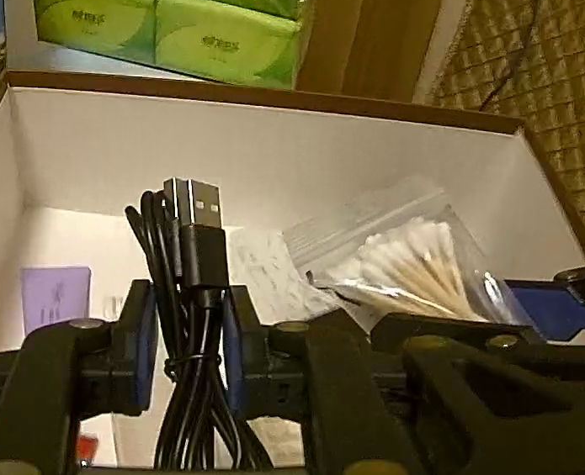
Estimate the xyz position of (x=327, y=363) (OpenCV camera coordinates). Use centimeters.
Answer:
(0.5, 1.9, 9.4)

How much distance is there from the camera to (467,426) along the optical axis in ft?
0.24

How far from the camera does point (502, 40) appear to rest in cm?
81.2

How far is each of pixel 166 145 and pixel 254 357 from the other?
30.2 cm

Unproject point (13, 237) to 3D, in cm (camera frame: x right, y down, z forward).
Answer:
(-18.4, 0.3, 38.8)

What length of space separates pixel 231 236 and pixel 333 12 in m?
0.47

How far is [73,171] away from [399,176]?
220 mm

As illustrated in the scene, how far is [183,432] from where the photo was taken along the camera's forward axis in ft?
0.45

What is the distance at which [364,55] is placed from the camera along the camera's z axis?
0.90 m

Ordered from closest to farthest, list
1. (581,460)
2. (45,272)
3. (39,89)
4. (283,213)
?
(581,460)
(39,89)
(45,272)
(283,213)

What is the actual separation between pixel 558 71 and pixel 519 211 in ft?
1.52

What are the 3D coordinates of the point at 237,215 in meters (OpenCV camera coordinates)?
(-0.038, -0.015, 0.439)

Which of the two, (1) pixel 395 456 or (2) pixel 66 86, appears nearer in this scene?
(1) pixel 395 456

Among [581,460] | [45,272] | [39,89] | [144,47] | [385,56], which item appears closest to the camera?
[581,460]

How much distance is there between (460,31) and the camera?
2.817 ft

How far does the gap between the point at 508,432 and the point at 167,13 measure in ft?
1.70

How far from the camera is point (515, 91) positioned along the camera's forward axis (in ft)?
2.72

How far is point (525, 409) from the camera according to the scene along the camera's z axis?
0.09 m

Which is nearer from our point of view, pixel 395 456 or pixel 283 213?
pixel 395 456

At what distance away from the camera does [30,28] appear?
22.82 inches

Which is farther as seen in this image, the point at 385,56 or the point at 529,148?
the point at 385,56

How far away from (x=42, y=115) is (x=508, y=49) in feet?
2.19

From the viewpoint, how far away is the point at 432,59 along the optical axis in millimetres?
998
